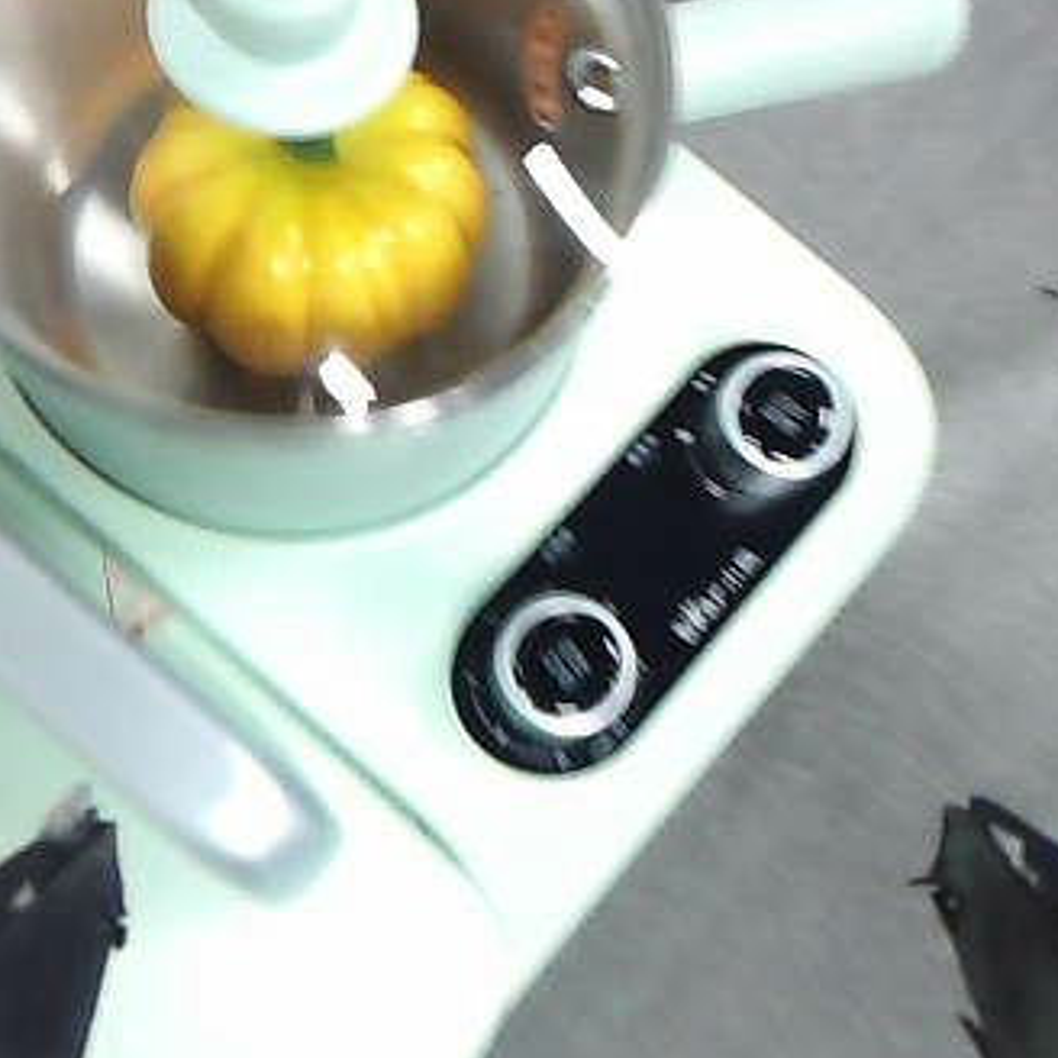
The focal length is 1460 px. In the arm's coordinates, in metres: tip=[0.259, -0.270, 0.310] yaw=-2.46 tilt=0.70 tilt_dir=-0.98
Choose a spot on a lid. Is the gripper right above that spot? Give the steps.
Lid: pixel (275, 33)
Where the gripper would land: (470, 949)
Offset right in the picture ≈ -0.040 m
Offset up in the picture ≈ 0.151 m
Picture right, in the arm's axes = (cos(yaw), sin(yaw)) = (cos(-2.46), sin(-2.46)) = (-0.777, -0.630)
Picture up, in the arm's axes = (-sin(yaw), cos(yaw)) = (0.630, -0.777)
Move = offset right · picture right + offset up · picture up = -0.040 · (-0.777, -0.630) + 0.151 · (0.630, -0.777) = (0.126, -0.092) m
Goal = tip + move = (0.259, -0.270) + (0.126, -0.092) = (0.385, -0.362) m
Length of the move = √(0.126² + (-0.092)²) = 0.156 m
Lined up (within 0.02 m)? 0.156 ≥ 0.02, so no
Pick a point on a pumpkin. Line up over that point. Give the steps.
Pumpkin: pixel (311, 227)
Where the gripper would land: (470, 949)
Offset right in the picture ≈ -0.038 m
Offset up in the picture ≈ 0.150 m
Picture right, in the arm's axes = (cos(yaw), sin(yaw)) = (cos(-2.46), sin(-2.46)) = (-0.777, -0.630)
Picture up, in the arm's axes = (-sin(yaw), cos(yaw)) = (0.630, -0.777)
Move = offset right · picture right + offset up · picture up = -0.038 · (-0.777, -0.630) + 0.150 · (0.630, -0.777) = (0.124, -0.093) m
Goal = tip + move = (0.259, -0.270) + (0.124, -0.093) = (0.383, -0.363) m
Length of the move = √(0.124² + (-0.093)²) = 0.155 m
Lined up before the move (within 0.02 m)? 0.155 ≥ 0.02, so no
